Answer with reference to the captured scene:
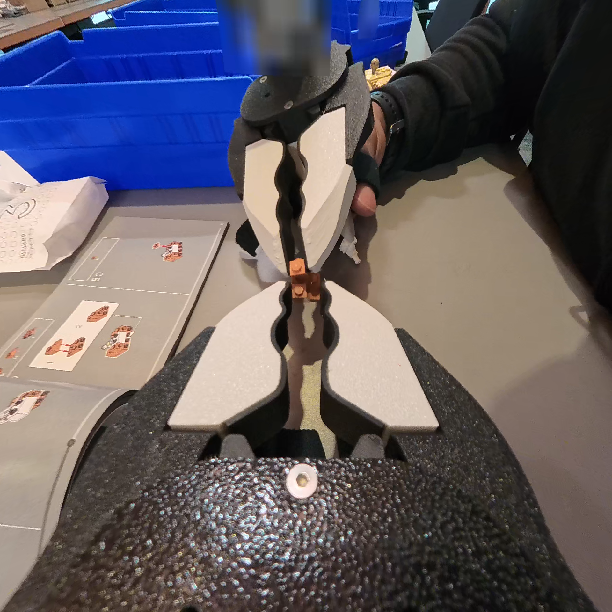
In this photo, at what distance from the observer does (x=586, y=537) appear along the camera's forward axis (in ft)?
0.41

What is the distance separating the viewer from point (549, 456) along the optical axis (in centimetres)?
14.4

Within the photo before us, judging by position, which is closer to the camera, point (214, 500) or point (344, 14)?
point (214, 500)

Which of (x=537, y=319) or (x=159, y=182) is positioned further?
(x=159, y=182)

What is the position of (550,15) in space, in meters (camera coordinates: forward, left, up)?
(0.224, -0.212, 0.253)

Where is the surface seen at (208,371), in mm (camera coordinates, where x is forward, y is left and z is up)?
(77, 29, -20)

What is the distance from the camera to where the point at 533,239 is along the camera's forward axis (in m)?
0.24

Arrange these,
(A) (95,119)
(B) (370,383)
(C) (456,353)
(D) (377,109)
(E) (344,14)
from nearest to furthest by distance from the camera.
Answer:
(B) (370,383) → (C) (456,353) → (D) (377,109) → (A) (95,119) → (E) (344,14)

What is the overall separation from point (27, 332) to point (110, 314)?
0.06m

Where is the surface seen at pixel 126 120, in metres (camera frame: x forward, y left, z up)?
(0.237, 0.166, 0.172)

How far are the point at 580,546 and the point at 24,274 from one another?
43.2 centimetres

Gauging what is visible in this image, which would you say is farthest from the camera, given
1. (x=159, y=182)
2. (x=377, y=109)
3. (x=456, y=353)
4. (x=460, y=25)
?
(x=460, y=25)

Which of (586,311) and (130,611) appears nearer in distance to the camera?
(130,611)

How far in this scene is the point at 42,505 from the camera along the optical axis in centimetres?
11.1

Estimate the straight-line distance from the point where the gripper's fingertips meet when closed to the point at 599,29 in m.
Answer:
0.28

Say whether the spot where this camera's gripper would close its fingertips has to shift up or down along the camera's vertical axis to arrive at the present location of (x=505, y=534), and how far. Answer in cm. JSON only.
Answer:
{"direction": "down", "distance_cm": 4.9}

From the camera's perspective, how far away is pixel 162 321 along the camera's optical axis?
7.89 inches

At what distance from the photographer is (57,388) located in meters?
0.14

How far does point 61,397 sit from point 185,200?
22.8cm

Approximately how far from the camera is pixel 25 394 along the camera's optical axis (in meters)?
0.14

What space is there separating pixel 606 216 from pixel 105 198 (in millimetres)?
462

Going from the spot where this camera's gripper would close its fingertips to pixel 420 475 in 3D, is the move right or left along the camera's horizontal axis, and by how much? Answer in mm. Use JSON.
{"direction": "right", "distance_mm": 23}

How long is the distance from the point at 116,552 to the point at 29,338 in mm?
238

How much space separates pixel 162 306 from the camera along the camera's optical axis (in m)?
0.21

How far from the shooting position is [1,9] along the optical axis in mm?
1389

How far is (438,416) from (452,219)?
251mm

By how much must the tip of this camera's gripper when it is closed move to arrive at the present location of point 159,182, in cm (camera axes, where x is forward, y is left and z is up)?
(15.6, 16.9, 13.3)
